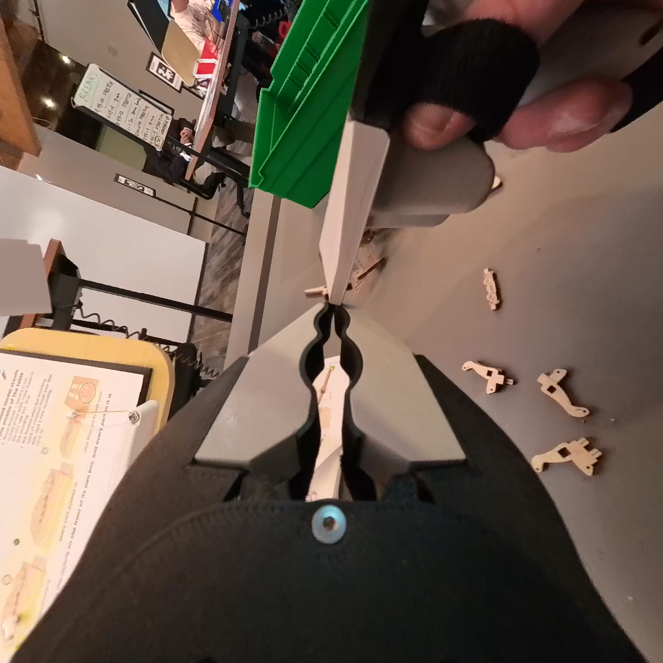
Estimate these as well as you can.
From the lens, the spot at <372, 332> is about 11 centimeters away.
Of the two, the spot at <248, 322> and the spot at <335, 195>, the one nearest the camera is the spot at <335, 195>.
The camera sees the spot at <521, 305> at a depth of 18 centimeters.
